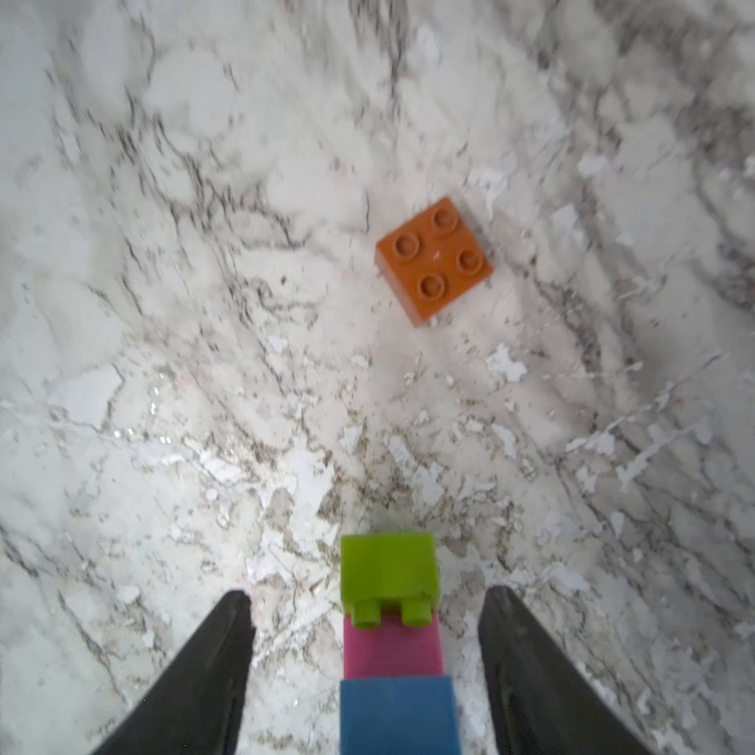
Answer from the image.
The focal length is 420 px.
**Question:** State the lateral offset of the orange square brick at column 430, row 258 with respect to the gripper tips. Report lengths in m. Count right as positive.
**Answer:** 0.026

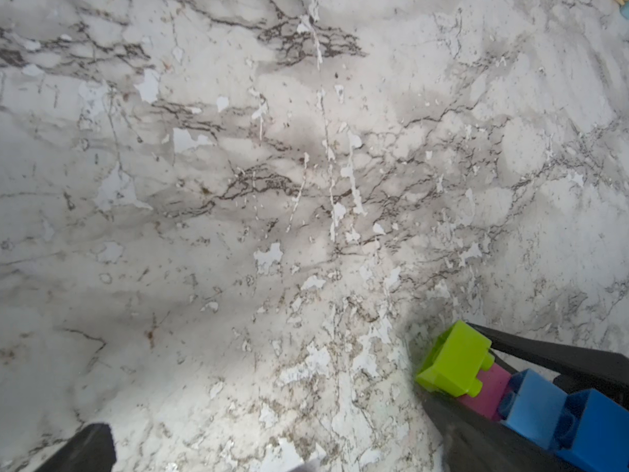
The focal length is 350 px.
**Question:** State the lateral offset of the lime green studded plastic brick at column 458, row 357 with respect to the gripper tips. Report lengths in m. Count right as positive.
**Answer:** 0.096

